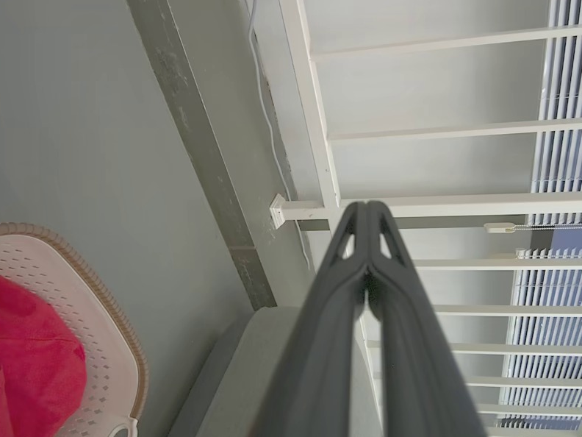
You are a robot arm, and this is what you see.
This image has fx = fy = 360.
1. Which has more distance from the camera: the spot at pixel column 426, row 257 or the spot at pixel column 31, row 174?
The spot at pixel column 426, row 257
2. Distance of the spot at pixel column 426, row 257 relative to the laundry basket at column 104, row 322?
984 mm
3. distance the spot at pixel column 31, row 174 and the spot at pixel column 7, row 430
288 mm
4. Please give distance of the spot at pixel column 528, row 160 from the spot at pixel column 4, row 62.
1143 mm
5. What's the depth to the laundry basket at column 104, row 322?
460 mm
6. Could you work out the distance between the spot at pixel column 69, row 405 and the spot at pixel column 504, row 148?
1074 mm
